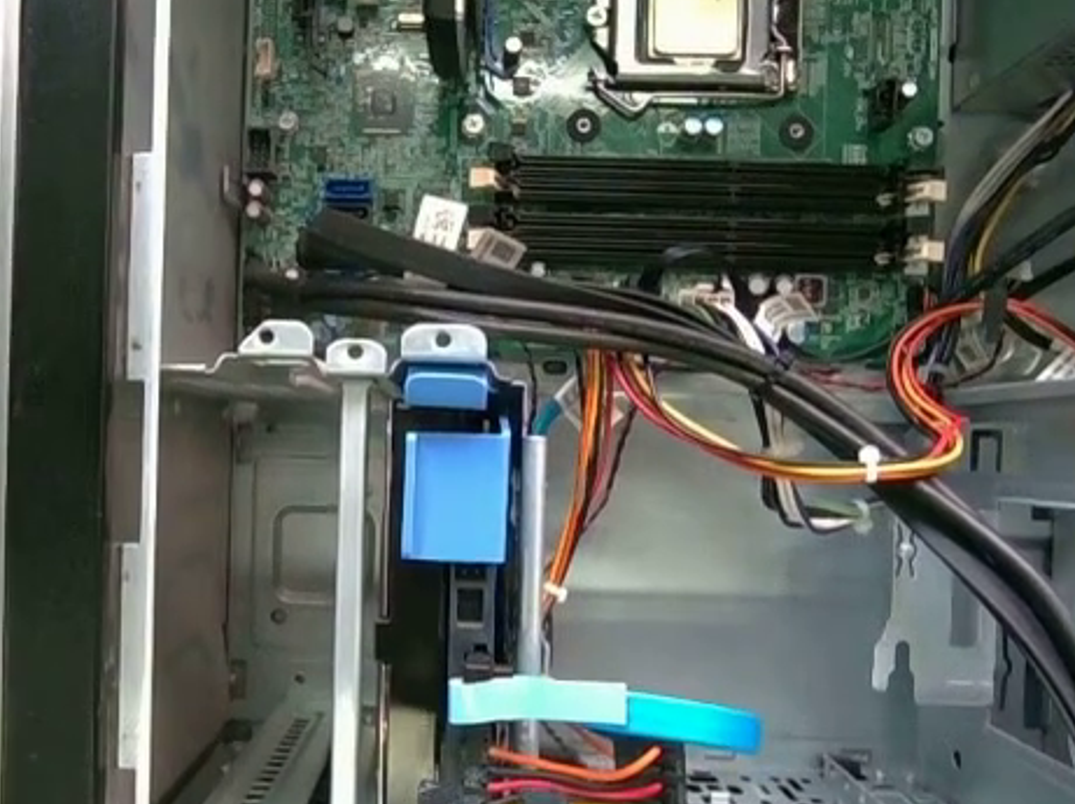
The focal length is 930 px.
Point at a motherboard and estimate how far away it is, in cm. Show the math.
Pixel: (679, 85)
Edges: (248, 105), (938, 126)
Size in pixels = sqrt((938 - 248)^2 + (126 - 105)^2) = 690 px
Real size: about 24.5 cm
Distance from the camera = focal length * real size / size in pixels = 930 * 24.5 / 690 = 33.0 cm
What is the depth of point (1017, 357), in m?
0.323
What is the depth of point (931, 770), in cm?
32.0
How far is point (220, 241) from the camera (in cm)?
31.0
